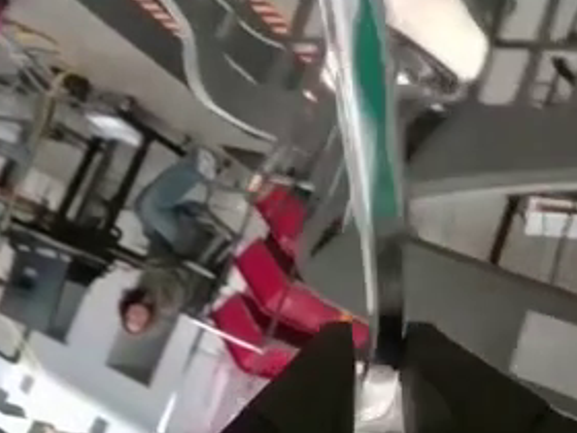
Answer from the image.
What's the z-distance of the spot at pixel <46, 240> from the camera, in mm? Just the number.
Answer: 3792
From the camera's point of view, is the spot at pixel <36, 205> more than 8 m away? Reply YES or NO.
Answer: NO
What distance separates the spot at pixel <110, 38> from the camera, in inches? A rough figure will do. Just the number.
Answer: 119
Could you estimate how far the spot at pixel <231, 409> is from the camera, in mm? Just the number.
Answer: 3568
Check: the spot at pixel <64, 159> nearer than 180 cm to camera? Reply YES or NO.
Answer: NO
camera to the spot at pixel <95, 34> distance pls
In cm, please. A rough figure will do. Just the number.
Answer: 306
